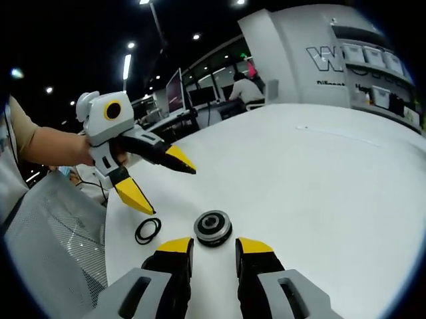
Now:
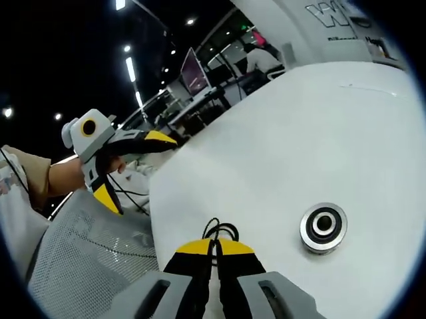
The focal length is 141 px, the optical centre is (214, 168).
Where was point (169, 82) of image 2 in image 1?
[156, 90]
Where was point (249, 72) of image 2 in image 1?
[232, 100]
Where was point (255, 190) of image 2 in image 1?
[183, 197]
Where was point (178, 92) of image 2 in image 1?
[161, 101]
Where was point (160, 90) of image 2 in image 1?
[146, 95]
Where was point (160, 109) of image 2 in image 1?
[140, 114]
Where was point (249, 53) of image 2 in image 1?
[237, 82]
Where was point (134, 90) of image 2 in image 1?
[122, 87]
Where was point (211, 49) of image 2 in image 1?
[205, 68]
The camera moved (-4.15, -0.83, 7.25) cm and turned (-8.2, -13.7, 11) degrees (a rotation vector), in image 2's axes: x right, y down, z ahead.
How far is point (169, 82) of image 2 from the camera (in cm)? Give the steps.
In image 1: (156, 90)
Lens distortion: too large to triangulate
Estimated depth ≈ 390.0 cm
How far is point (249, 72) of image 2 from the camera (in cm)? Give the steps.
In image 1: (232, 100)
Lens distortion: too large to triangulate
Estimated depth ≈ 168.4 cm
